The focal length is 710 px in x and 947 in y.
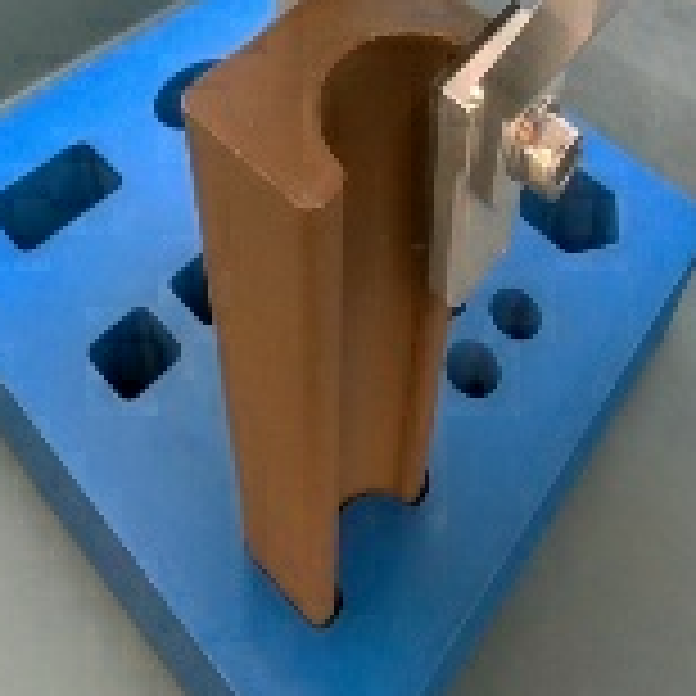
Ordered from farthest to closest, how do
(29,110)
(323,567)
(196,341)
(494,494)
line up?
1. (29,110)
2. (196,341)
3. (494,494)
4. (323,567)

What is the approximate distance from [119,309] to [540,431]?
0.139 metres

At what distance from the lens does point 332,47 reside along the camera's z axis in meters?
0.119

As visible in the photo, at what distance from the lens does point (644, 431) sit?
0.286m

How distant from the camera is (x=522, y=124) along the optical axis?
4.38 inches

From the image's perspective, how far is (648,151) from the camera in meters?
0.356

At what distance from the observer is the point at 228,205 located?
4.57 inches

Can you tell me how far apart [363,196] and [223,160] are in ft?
0.112

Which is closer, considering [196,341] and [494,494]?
[494,494]

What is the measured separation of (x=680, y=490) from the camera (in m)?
0.272

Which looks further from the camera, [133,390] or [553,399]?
[133,390]

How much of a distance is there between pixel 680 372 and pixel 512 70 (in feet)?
0.762

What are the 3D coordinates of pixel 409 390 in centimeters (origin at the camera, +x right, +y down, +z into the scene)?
(1.5, 0.8, 17.9)

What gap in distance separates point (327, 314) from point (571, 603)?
0.547 feet

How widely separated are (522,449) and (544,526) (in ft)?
0.104

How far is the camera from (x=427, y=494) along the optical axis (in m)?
0.206

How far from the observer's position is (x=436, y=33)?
0.391 ft

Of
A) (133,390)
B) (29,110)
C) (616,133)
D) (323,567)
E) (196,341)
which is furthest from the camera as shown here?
(616,133)

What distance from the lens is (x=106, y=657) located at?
0.226 m

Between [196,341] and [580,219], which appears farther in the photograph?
[580,219]

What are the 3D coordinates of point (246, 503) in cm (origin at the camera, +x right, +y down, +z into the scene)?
(-2.5, 2.9, 17.5)

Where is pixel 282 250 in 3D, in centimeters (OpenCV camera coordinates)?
(-1.0, -1.2, 11.2)

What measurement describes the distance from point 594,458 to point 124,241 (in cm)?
18.9
